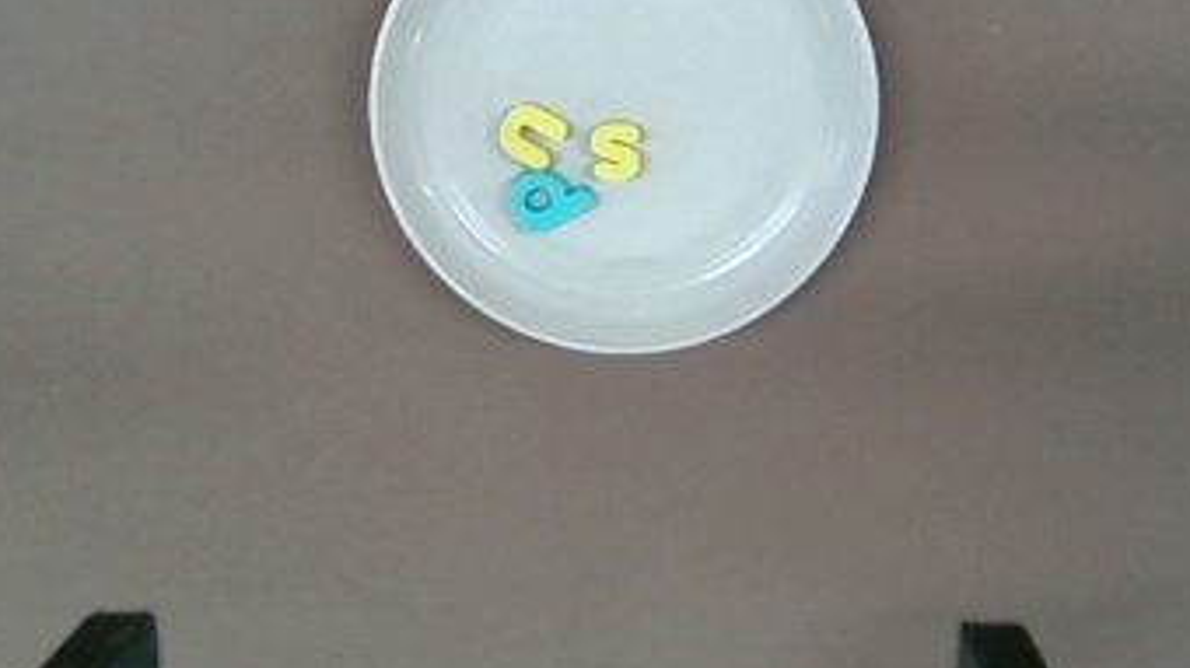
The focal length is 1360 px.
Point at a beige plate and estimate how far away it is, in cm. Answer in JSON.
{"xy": [722, 15], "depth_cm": 53.5}
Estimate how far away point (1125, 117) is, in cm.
55.0
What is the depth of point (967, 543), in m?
0.596
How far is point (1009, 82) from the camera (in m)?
0.547
